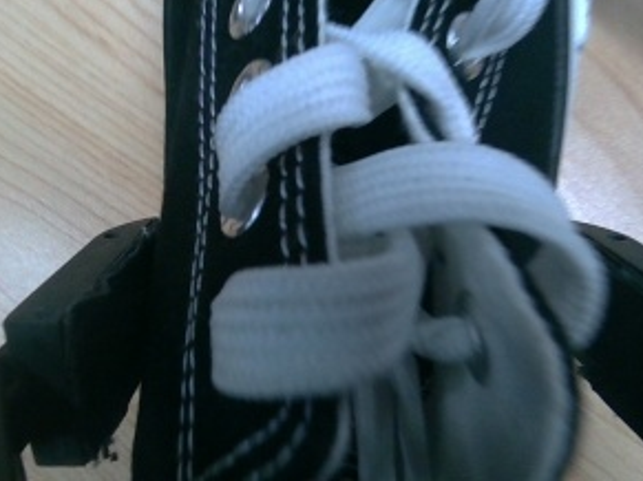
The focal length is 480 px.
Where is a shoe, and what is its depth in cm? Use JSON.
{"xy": [376, 310], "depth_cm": 5.5}
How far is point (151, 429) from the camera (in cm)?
7.0
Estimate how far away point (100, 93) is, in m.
0.133
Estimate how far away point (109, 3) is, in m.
0.134
